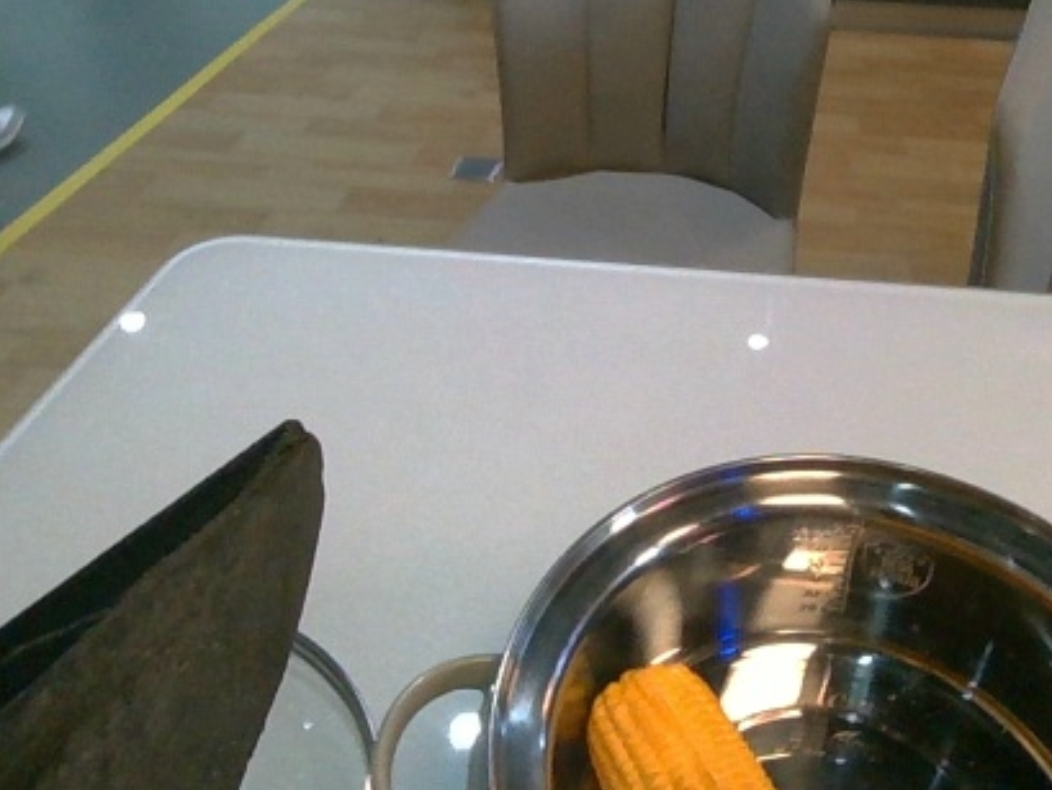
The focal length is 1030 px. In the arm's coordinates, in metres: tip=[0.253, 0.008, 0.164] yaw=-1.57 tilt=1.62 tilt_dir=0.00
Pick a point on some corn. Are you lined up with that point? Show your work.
Corn: pixel (685, 783)
Spot straight below the gripper: below the picture
Error right in the picture ≈ 0.013 m
Error up in the picture ≈ 0.142 m
Picture right, in the arm's axes = (cos(yaw), sin(yaw)) = (cos(-1.57), sin(-1.57)) = (0.001, -1.000)
Picture up, in the arm's axes = (-sin(yaw), cos(yaw)) = (1.000, 0.001)
Move = error right × picture right + error up × picture up = 0.013 × (0.001, -1.000) + 0.142 × (1.000, 0.001) = (0.142, -0.013) m
Goal = tip + move = (0.253, 0.008) + (0.142, -0.013) = (0.395, -0.005) m
Length of the move = √(0.142² + (-0.013)²) = 0.143 m
Lined up (within 0.02 m)? 0.143 ≥ 0.02, so no
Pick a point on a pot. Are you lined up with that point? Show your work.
Pot: pixel (947, 680)
Spot straight below the gripper: below the picture
Error right in the picture ≈ 0.123 m
Error up in the picture ≈ 0.208 m
Picture right, in the arm's axes = (cos(yaw), sin(yaw)) = (cos(-1.57), sin(-1.57)) = (0.001, -1.000)
Picture up, in the arm's axes = (-sin(yaw), cos(yaw)) = (1.000, 0.001)
Move = error right × picture right + error up × picture up = 0.123 × (0.001, -1.000) + 0.208 × (1.000, 0.001) = (0.208, -0.123) m
Goal = tip + move = (0.253, 0.008) + (0.208, -0.123) = (0.461, -0.115) m
Length of the move = √(0.208² + (-0.123)²) = 0.242 m
Lined up (within 0.02 m)? 0.242 ≥ 0.02, so no
